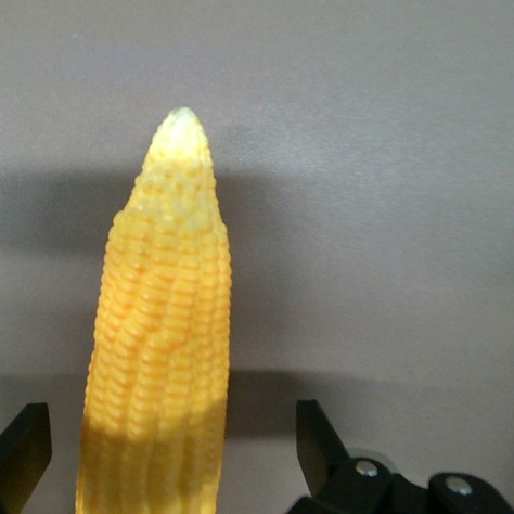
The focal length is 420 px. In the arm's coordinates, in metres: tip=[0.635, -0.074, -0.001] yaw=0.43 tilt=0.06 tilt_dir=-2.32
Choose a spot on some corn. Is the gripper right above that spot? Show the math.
Corn: at (154, 405)
Spot straight below the gripper: (174, 408)
Offset right in the picture: about -0.002 m
Offset up in the picture: about 0.021 m
Picture right, in the arm's axes = (cos(yaw), sin(yaw)) = (cos(0.43), sin(0.43)) = (0.909, 0.417)
Picture up, in the arm's axes = (-sin(yaw), cos(yaw)) = (-0.417, 0.909)
Move = offset right * picture right + offset up * picture up = -0.002 * (0.909, 0.417) + 0.021 * (-0.417, 0.909) = (-0.011, 0.018) m
Goal = tip + move = (0.635, -0.074) + (-0.011, 0.018) = (0.624, -0.056) m
Length of the move = sqrt((-0.011)^2 + 0.018^2) = 0.021 m
Lined up (within 0.02 m)? 0.021 >= 0.02, so no
